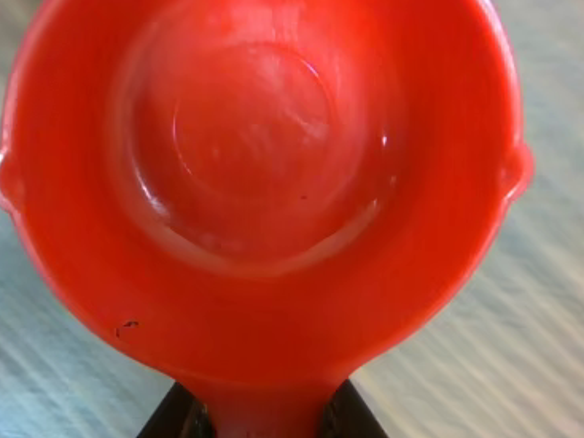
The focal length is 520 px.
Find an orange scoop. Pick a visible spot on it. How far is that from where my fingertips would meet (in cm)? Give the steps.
Where the fingertips would meet: pixel (268, 391), depth ≈ 9.5 cm
Orange scoop: pixel (260, 168), depth ≈ 9.6 cm
Forward = object depth - fingertip depth = 9.6 - 9.5 = 0.1 cm
Right of the fingertips ≈ -0.2 cm
Down from the fingertips ≈ -4.1 cm
Distance = sqrt(forward^2 + right^2 + down^2) = sqrt(0.1^2 + (-0.2)^2 + (-4.1)^2) = 4.1 cm
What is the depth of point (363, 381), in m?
0.130
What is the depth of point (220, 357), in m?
0.080
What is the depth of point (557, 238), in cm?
13.0
